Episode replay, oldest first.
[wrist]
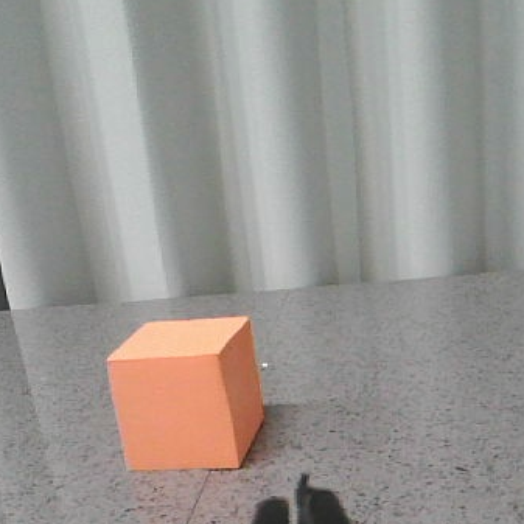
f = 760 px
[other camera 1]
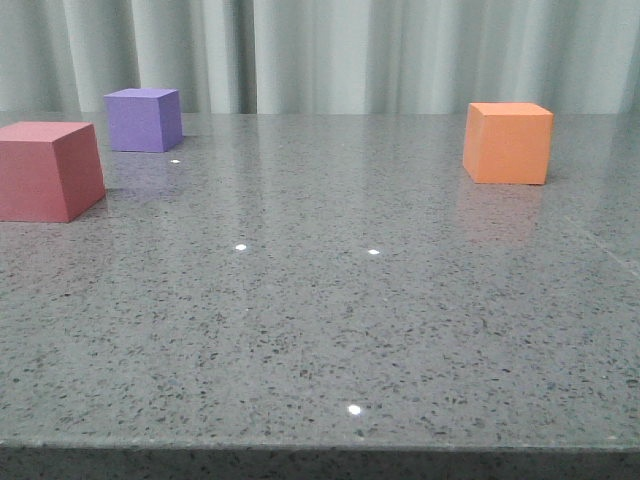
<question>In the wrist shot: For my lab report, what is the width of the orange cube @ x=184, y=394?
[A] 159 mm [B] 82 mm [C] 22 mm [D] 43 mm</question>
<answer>[B] 82 mm</answer>
